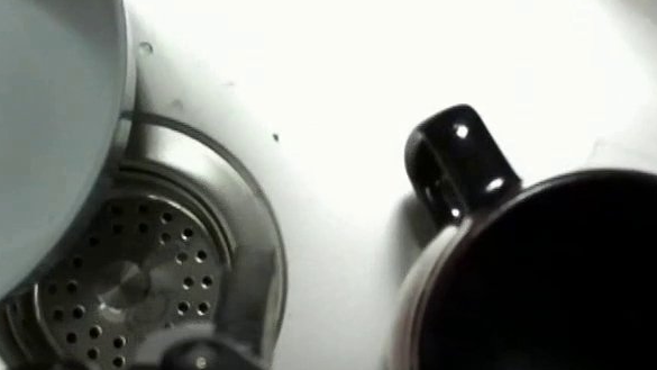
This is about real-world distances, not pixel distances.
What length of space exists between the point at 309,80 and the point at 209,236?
6.8 cm

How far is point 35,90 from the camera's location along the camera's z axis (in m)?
0.295

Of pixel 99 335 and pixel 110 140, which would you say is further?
pixel 99 335

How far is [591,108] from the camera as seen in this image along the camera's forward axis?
303mm

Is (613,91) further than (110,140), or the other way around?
(613,91)

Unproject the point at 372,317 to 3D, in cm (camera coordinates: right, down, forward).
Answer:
(1.5, 4.7, 29.1)

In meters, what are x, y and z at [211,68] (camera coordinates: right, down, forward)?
(-0.043, -0.043, 0.304)

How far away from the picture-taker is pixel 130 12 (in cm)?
30.7

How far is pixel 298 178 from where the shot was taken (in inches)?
11.74

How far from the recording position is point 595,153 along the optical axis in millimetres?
301

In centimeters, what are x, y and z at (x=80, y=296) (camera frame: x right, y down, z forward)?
(-8.8, 4.0, 29.2)

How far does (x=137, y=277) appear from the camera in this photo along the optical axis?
0.292m

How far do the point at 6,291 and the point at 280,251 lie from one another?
0.096m

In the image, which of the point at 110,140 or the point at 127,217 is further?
the point at 127,217

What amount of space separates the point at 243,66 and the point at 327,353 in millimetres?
108

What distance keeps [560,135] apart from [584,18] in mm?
45

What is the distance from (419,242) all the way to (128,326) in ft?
0.353

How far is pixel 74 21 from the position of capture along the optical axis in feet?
0.972

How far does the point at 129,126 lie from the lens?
11.81 inches

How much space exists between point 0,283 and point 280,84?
0.389 ft

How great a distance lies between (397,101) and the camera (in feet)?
0.993
